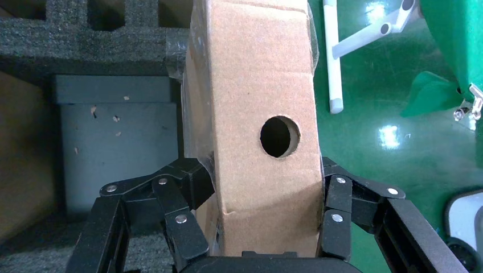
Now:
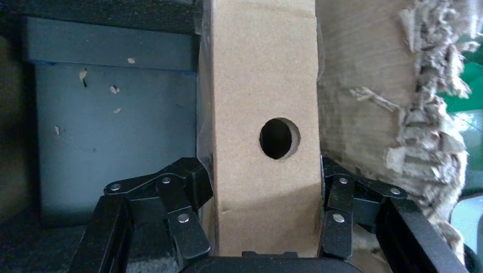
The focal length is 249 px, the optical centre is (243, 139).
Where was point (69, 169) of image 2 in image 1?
[85, 178]
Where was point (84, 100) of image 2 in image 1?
[94, 128]
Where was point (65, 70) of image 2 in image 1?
[81, 108]
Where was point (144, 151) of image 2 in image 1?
[139, 162]
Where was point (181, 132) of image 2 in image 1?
[166, 147]
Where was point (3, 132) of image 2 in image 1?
[41, 154]
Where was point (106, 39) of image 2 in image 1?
[108, 84]
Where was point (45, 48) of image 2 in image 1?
[67, 94]
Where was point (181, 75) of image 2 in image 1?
[164, 105]
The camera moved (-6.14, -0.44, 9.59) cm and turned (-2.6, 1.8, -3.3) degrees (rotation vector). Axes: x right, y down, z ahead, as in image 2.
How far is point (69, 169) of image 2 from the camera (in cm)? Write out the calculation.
In image 1: (85, 178)
Lens distortion: small
With the camera's turn undone = (85, 178) rotated by (2.6, -1.8, 3.3) degrees = (73, 158)
Parallax in y = 158 − 169 = -11 px
Pixels from centre = 158 − 139 = 19 px
Depth = (focal length × move down − pixels from centre × move ahead) / parallax = (249 × (-0.44) − 19 × 9.59) / (-11) = (-109.56 − 182.21) / (-11) = -291.77 / (-11) = 26.5 cm
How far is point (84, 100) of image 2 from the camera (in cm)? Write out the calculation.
In image 1: (94, 128)
Lens distortion: small
With the camera's turn undone = (94, 128) rotated by (2.6, -1.8, 3.3) degrees = (84, 107)
Parallax in y = 107 − 100 = 7 px, too small to triangulate
Estimated depth ≈ 26.2 cm
